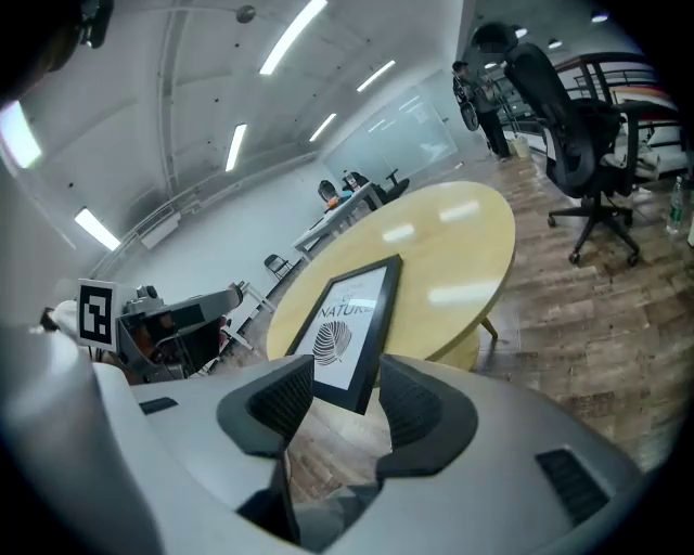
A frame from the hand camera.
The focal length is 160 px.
Of pixel <209, 314> and pixel <231, 331>, the one with the larger depth is pixel <231, 331>.
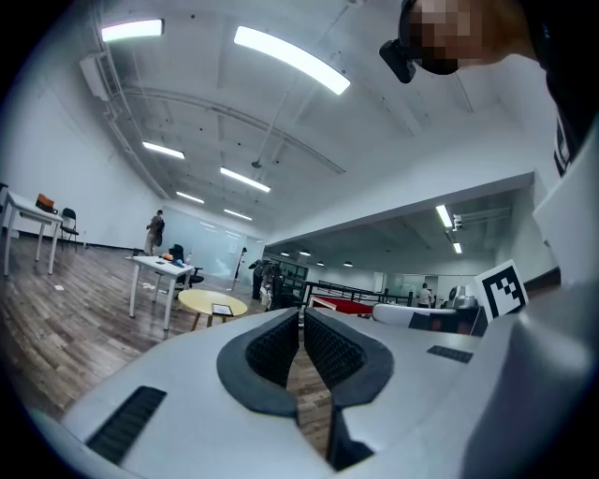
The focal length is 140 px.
Of pixel <394, 165> and pixel <241, 124>, the one with the larger depth is pixel <241, 124>.
